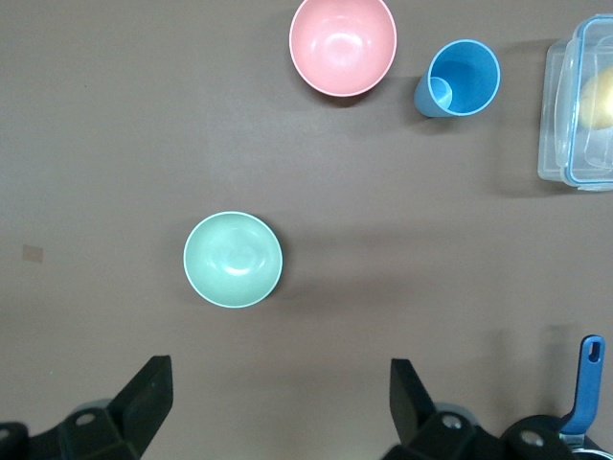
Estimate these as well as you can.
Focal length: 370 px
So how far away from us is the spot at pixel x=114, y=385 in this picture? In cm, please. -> around 58.7 cm
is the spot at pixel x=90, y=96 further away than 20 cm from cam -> yes
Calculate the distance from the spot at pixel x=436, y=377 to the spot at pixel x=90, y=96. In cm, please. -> around 66.8 cm
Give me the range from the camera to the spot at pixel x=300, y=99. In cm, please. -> around 52.3 cm
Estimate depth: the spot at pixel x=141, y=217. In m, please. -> around 0.548 m
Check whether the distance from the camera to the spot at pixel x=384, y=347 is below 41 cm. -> no
